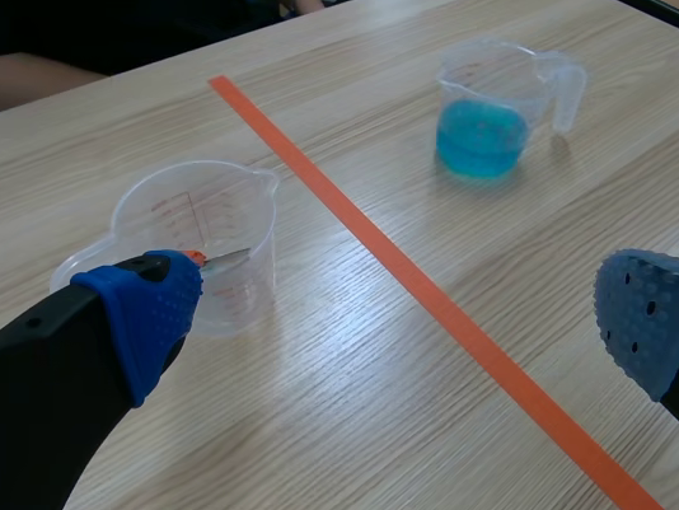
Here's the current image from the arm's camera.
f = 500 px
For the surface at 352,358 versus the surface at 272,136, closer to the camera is the surface at 352,358.
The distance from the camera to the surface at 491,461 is 289 millimetres.
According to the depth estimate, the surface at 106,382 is 87 millimetres from the camera.
